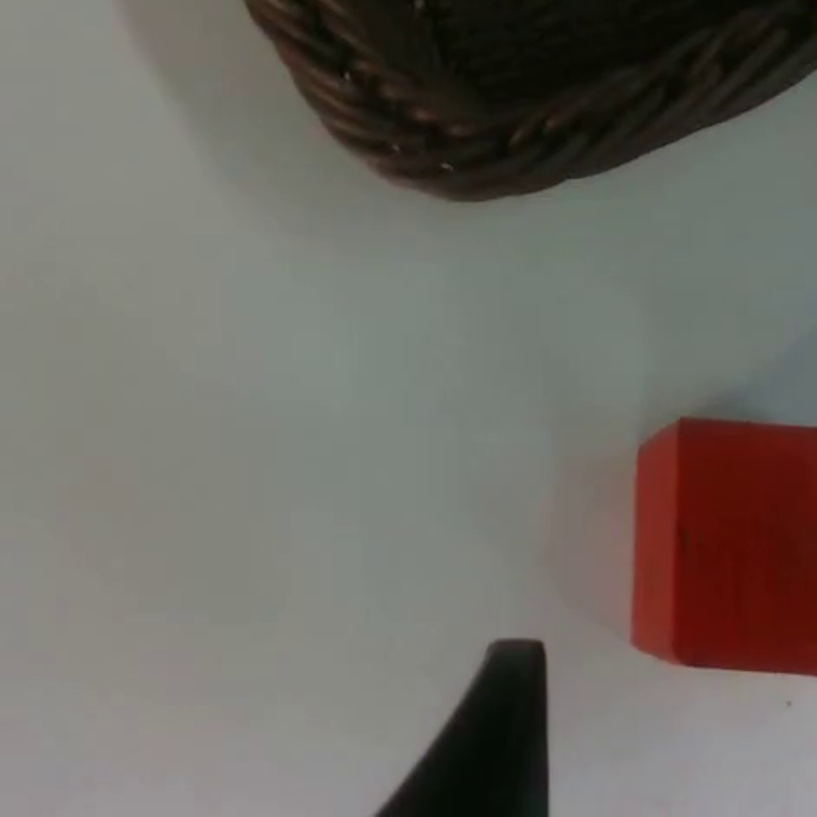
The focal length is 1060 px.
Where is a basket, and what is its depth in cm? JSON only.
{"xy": [522, 104], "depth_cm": 19.3}
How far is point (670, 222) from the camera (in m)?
0.268
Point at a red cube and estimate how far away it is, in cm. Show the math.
Location: (776, 531)
Edge pixels: (772, 669), (784, 427)
Size in the image = sqrt((784 - 772)**2 + (669 - 427)**2) = 242 px
True size ~ 4.7 cm
Depth = focal length * true size / size in the image = 1060 * 4.7 / 242 = 20.6 cm
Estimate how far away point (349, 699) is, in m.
0.244
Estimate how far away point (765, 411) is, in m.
0.263
